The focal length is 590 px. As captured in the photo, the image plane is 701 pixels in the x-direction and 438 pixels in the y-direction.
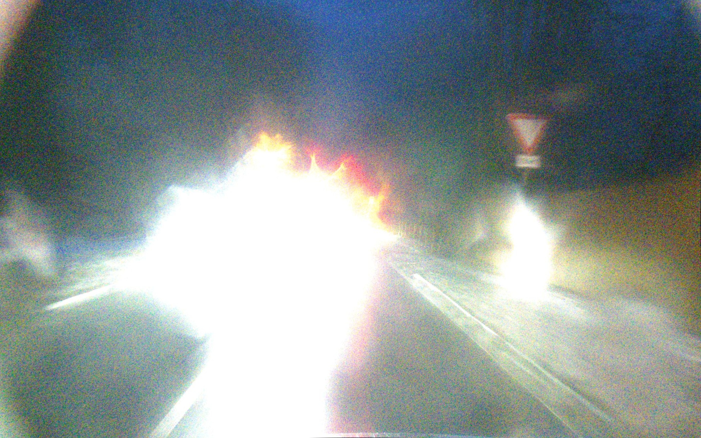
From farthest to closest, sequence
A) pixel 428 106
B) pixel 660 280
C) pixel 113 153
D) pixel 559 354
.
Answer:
pixel 113 153, pixel 428 106, pixel 660 280, pixel 559 354

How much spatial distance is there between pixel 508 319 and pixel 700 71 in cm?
2316

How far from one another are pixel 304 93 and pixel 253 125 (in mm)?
6248

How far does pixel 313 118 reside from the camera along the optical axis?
57815 millimetres

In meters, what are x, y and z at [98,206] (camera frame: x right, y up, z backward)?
(-12.71, 0.41, -29.10)

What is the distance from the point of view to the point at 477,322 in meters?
8.32

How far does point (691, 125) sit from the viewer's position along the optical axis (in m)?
19.7

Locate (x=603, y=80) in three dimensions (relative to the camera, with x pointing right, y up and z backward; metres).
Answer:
(8.15, 4.22, -19.41)

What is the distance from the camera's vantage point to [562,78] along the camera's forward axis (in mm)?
24002

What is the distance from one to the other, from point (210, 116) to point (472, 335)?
29.3 m

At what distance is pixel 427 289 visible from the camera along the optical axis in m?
12.1

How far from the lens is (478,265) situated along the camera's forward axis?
16585 millimetres

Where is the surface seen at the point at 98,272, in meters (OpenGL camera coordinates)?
(-6.02, -1.26, -13.74)

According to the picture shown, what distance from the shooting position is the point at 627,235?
9766mm

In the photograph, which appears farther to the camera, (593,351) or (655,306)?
(655,306)

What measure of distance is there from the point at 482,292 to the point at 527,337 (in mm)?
4100

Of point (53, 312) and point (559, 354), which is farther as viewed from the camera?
point (53, 312)

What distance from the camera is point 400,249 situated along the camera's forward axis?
1017 inches

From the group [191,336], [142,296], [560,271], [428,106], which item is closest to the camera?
[191,336]

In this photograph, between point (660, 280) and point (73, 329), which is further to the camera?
point (660, 280)

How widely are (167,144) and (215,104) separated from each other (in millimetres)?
10706

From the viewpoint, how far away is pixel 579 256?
38.3 feet

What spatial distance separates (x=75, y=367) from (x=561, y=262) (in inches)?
388
